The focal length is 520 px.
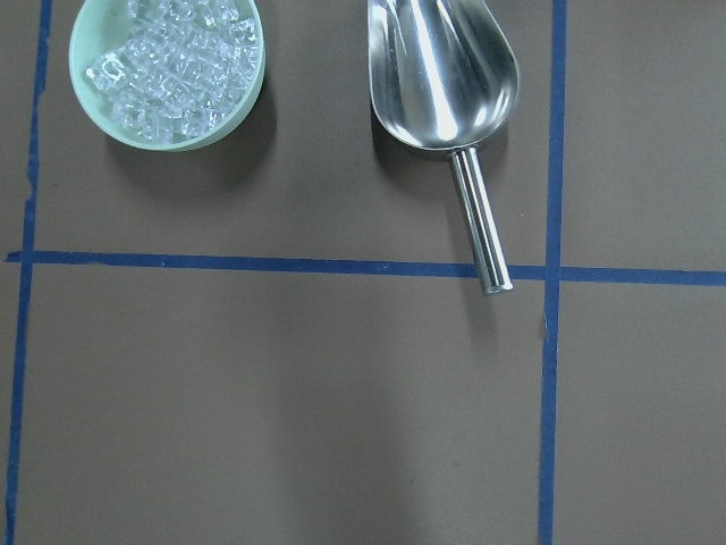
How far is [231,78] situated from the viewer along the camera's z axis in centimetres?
36.2

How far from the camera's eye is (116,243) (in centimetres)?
40.5

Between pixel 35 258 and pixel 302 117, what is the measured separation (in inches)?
9.32

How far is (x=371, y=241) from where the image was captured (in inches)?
15.15

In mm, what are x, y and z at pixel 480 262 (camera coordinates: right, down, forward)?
(72, -5, 325)

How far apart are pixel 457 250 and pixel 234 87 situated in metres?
0.193

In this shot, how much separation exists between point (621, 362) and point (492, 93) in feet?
0.670

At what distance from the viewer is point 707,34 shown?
0.367 metres

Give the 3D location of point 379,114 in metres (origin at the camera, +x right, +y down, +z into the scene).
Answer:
(0.010, -0.103, 0.346)

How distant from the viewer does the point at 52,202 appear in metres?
0.411

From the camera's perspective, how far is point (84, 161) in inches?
16.14

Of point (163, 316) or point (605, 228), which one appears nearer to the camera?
point (605, 228)

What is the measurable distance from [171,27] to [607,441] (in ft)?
1.374

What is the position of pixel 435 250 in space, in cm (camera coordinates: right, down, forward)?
(5.1, -1.5, 38.0)

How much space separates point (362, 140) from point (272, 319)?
0.488 feet

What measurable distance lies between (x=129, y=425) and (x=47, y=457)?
0.237 feet

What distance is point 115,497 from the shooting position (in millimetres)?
396

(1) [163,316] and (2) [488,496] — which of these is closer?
(2) [488,496]

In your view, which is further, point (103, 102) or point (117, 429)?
point (117, 429)

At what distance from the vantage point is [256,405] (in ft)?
1.274

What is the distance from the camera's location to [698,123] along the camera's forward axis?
36.5cm
